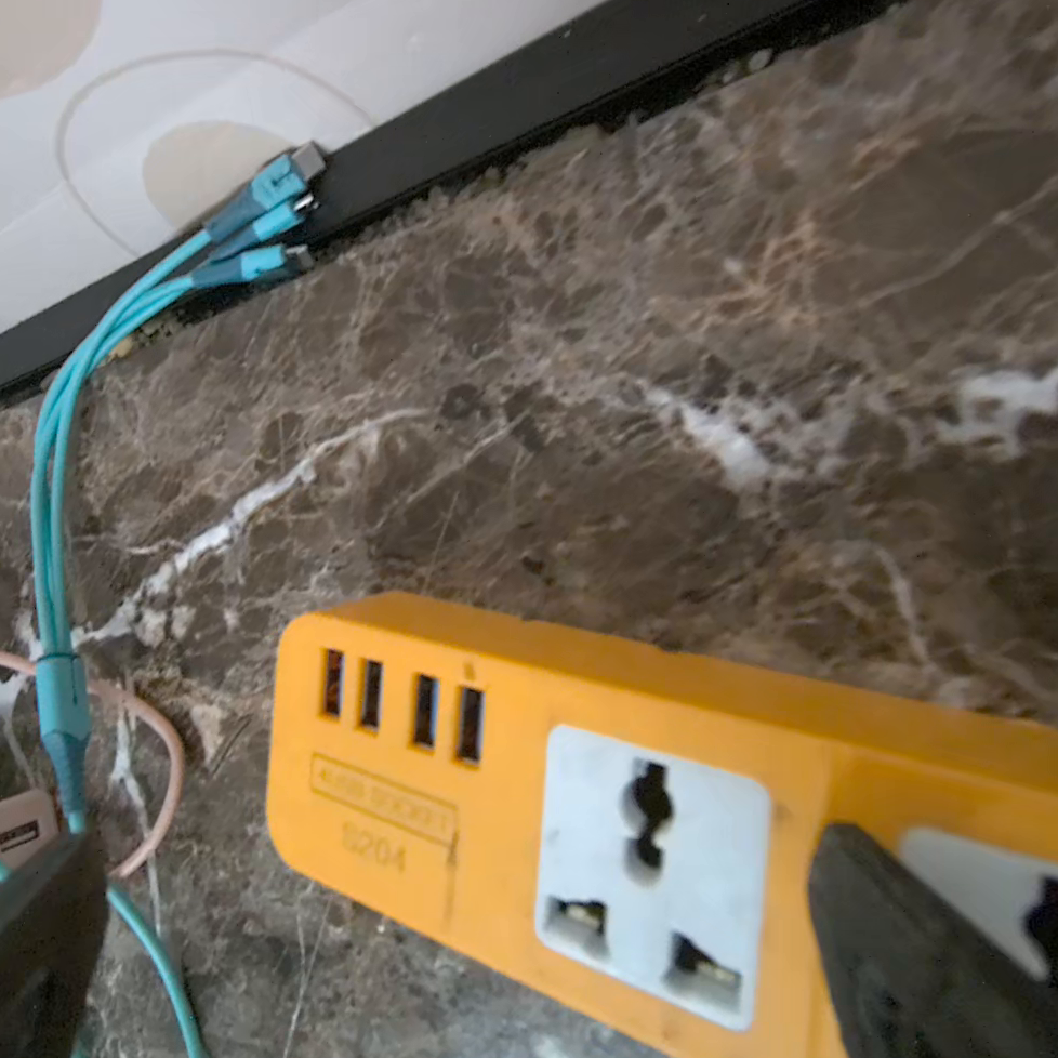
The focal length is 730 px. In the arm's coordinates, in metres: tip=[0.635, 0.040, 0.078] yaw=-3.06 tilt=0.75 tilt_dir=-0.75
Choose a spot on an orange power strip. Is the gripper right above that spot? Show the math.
Orange power strip: pixel (569, 795)
Where the gripper would land: (550, 786)
Gap right in the picture ≈ 0.003 m
Gap up in the picture ≈ -0.001 m
Picture right, in the arm's axes = (cos(yaw), sin(yaw)) = (cos(-3.06), sin(-3.06)) = (-0.997, -0.082)
Picture up, in the arm's axes = (-sin(yaw), cos(yaw)) = (0.082, -0.997)
Move = gap right · picture right + gap up · picture up = 0.003 · (-0.997, -0.082) + (-0.001) · (0.082, -0.997) = (-0.003, 0.001) m
New position = tip + move = (0.635, 0.040) + (-0.003, 0.001) = (0.632, 0.041) m
Length of the move = √((-0.003)² + 0.001²) = 0.003 m
Lined up (within 0.02 m)? 0.003 < 0.02, so yes
